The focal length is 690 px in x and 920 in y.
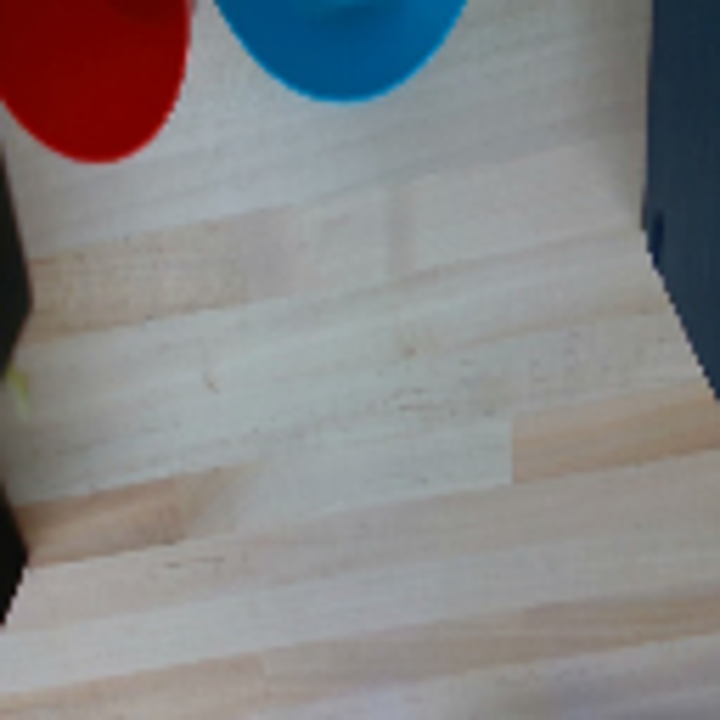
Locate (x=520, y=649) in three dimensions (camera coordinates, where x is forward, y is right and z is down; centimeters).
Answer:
(45.0, 10.3, 14.1)

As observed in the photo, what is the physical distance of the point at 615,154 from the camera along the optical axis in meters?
0.329

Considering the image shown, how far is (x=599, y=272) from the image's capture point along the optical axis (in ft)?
1.154

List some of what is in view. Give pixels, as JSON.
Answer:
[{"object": "red cup", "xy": [98, 70]}]

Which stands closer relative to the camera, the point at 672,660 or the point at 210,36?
the point at 210,36

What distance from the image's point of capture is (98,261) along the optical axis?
1.138 ft

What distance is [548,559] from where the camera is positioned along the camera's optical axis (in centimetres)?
42.2

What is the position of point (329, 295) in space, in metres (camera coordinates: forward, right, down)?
(0.355, -0.016, -0.024)

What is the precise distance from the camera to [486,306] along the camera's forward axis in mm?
358

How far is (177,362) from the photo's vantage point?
0.369 metres

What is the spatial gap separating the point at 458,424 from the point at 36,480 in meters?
0.239

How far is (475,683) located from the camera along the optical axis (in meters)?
0.462

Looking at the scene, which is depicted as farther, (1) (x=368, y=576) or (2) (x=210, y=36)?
(1) (x=368, y=576)

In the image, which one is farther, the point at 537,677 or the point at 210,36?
the point at 537,677

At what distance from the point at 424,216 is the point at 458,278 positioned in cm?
3.1

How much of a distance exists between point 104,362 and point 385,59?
0.192 metres

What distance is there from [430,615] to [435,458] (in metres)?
0.091

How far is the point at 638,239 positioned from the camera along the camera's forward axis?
1.133ft
